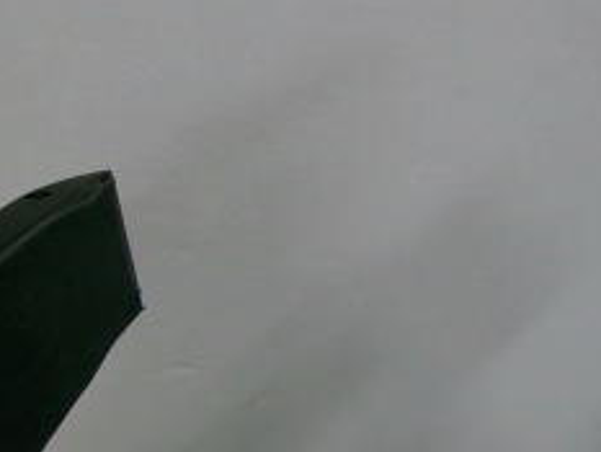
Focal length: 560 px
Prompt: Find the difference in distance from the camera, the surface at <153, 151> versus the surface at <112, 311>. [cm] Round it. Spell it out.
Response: Ten centimetres

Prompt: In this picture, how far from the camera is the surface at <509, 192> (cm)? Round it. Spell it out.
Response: Eighteen centimetres

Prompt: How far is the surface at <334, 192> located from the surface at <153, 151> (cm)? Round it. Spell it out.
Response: Six centimetres

